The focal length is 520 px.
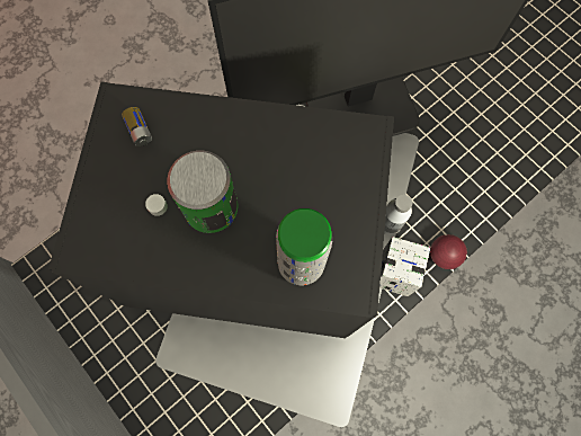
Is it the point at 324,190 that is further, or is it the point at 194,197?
the point at 324,190

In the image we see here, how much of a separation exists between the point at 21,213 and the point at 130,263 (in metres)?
1.319

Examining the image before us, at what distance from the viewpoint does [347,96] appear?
110.5cm

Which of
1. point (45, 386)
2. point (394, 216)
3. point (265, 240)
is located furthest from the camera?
point (394, 216)

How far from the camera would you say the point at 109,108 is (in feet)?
2.478

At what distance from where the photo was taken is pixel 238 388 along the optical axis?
3.155 feet

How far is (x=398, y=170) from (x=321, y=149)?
397 millimetres

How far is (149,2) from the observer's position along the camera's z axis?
2.055 meters

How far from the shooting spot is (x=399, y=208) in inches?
36.51

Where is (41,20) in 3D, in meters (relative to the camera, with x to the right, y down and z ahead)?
(-0.979, -0.774, 2.027)

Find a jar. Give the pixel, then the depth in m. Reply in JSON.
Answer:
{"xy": [303, 246], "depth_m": 0.546}

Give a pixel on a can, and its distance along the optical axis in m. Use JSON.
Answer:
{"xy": [203, 190], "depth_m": 0.601}

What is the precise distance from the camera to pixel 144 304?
3.007 feet

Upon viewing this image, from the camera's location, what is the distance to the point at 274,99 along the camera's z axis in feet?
3.231

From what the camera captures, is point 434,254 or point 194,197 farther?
point 434,254

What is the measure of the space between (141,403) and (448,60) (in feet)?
2.895

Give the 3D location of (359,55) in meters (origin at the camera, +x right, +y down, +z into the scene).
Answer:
(0.123, -0.288, 0.931)

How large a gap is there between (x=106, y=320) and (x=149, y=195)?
1.295 ft

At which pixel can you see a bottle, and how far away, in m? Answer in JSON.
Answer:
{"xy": [398, 214], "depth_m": 0.948}

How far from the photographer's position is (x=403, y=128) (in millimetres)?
1109

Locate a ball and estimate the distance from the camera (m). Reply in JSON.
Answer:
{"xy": [448, 251], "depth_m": 0.975}
